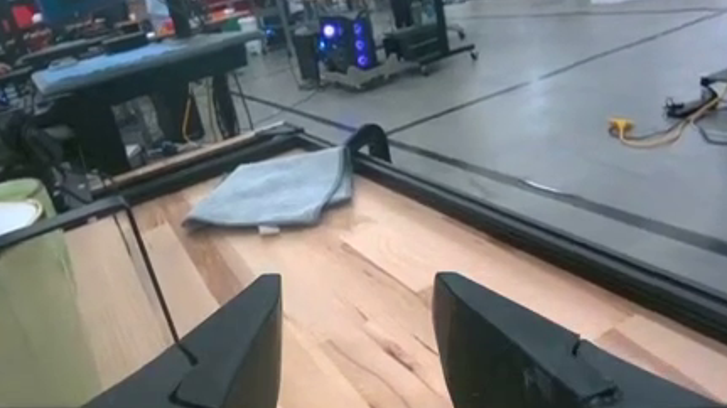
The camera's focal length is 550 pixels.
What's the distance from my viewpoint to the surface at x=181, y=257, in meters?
Estimated at 0.55 m.

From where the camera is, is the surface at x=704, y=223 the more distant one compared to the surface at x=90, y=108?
Yes.

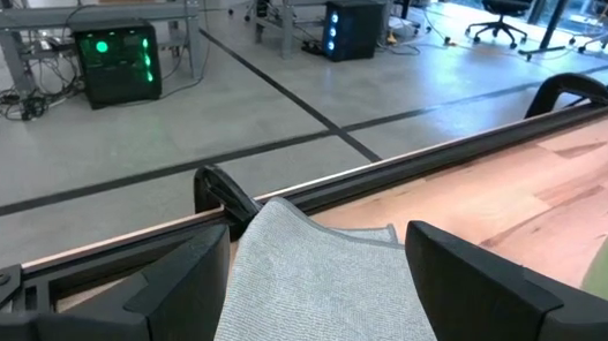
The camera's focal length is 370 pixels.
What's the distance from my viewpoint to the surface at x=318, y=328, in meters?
Estimated at 0.23 m.

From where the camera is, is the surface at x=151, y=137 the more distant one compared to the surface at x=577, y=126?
Yes.

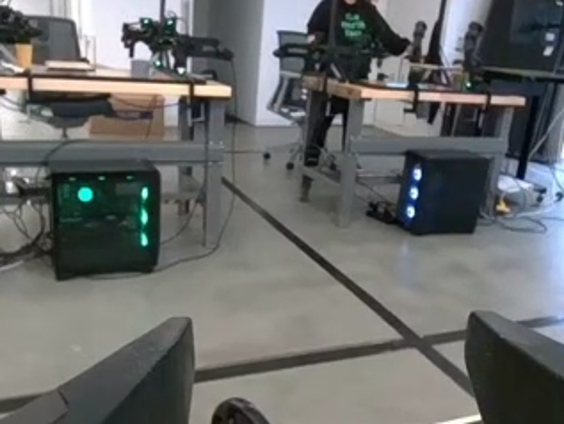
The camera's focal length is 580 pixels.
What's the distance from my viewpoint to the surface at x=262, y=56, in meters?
Estimated at 5.73 m.

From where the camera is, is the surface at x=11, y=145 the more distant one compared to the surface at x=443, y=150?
No.

